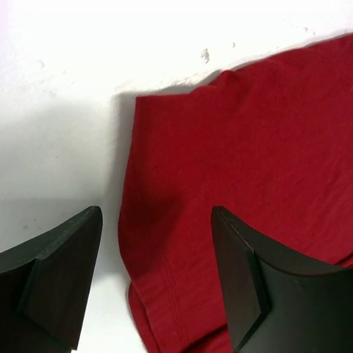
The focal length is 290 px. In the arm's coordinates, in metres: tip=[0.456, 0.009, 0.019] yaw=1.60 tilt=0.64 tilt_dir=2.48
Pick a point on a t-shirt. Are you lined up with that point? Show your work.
T-shirt: pixel (260, 162)
Spot straight below the gripper: (147, 200)
Offset right in the picture ≈ 0.079 m
Offset up in the picture ≈ 0.010 m
Picture right, in the arm's axes = (cos(yaw), sin(yaw)) = (cos(1.60), sin(1.60)) = (-0.029, 1.000)
Picture up, in the arm's axes = (-sin(yaw), cos(yaw)) = (-1.000, -0.029)
Move = offset right × picture right + offset up × picture up = 0.079 × (-0.029, 1.000) + 0.010 × (-1.000, -0.029) = (-0.012, 0.079) m
Target = tip + move = (0.456, 0.009) + (-0.012, 0.079) = (0.444, 0.088) m
Distance to move = √((-0.012)² + 0.079²) = 0.080 m
Lined up (within 0.02 m)? 0.080 ≥ 0.02, so no
